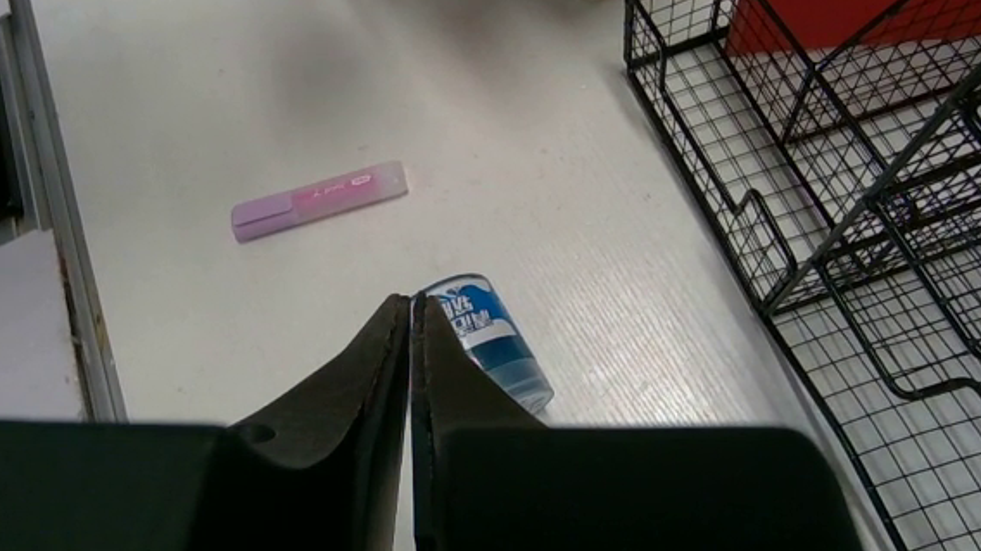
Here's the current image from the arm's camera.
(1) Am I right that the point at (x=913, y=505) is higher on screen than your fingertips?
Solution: No.
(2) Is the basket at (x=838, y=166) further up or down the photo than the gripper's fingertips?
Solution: In the photo, the basket at (x=838, y=166) appears further up.
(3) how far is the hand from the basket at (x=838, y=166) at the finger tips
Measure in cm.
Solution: About 33.9cm from the basket at (x=838, y=166).
